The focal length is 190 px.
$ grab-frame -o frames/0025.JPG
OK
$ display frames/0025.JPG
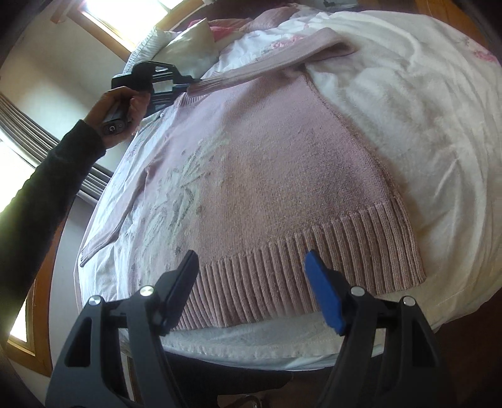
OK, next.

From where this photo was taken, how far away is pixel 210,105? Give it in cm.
44.0cm
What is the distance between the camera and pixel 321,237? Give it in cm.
15.6cm
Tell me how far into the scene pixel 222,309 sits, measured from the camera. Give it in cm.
18.4cm
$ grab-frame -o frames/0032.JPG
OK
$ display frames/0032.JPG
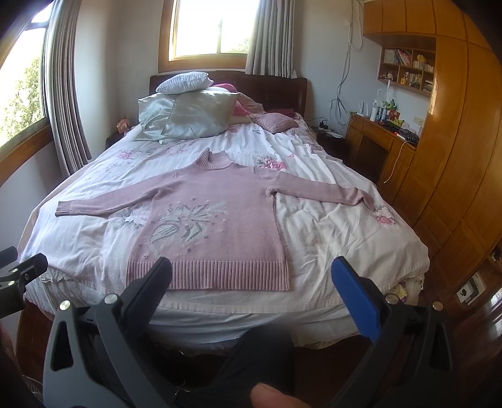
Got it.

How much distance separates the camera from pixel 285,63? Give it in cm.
168.8cm
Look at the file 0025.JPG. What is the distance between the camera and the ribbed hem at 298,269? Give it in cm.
15.9cm
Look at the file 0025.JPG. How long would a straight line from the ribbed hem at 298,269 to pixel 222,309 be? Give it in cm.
9.4cm
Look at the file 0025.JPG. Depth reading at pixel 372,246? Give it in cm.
13.1cm
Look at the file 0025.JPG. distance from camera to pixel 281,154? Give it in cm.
21.5cm
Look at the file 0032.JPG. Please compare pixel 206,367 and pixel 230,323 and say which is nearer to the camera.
Pixel 230,323
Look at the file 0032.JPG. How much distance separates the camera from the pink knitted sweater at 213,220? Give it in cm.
60.2cm
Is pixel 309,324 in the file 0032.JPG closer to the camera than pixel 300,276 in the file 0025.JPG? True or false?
False
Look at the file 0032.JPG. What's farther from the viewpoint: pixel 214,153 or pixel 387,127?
Pixel 387,127
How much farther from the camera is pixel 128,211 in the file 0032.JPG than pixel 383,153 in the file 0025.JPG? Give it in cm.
45.1cm
